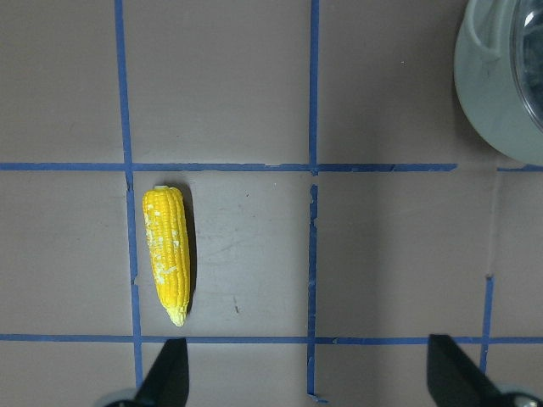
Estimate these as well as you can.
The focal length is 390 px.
Q1. What is the lateral distance, with direction, from the gripper tips to the corn in centimeters? Digits only. Positive means right.
A1. -14.5

Q2. How far forward, along the gripper's axis, is the corn from the tips of the jaws in centimeters? Digits only.
A2. 31.5

